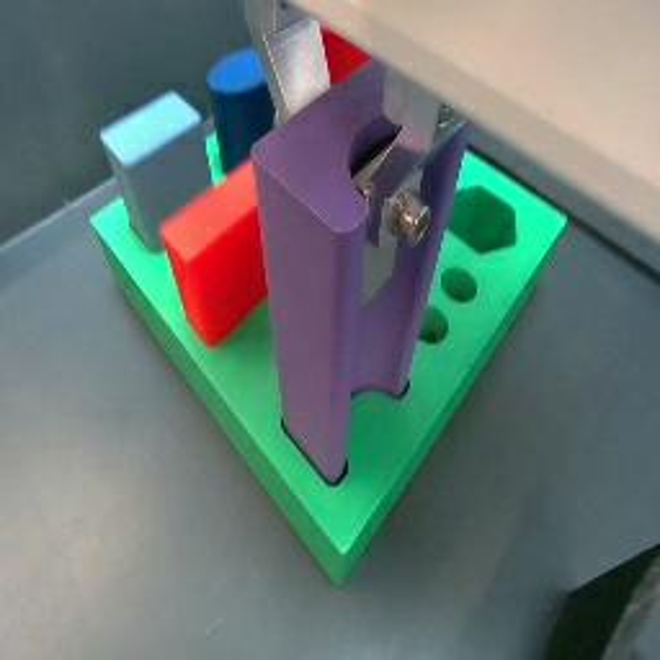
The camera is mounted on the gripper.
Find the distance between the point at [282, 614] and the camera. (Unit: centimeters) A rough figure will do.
21 cm
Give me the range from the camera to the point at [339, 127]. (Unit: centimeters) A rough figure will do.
12 cm
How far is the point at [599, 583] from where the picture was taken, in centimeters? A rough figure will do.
19 cm
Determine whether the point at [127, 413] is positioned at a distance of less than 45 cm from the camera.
yes
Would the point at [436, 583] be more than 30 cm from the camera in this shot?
no
